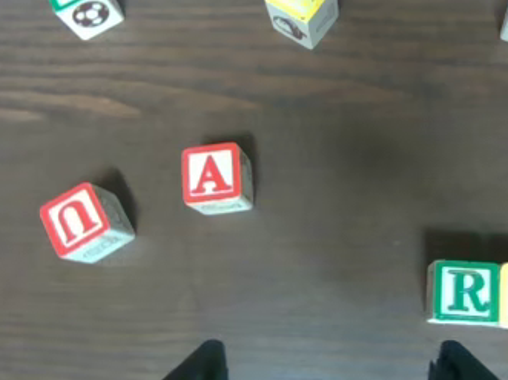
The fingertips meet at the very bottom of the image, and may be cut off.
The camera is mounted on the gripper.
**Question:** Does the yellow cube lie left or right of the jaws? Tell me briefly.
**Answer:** Going by the photo, left.

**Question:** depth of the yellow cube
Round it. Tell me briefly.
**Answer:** It's about 27 cm away.

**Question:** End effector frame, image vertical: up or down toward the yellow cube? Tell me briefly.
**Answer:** Up from the camera's view.

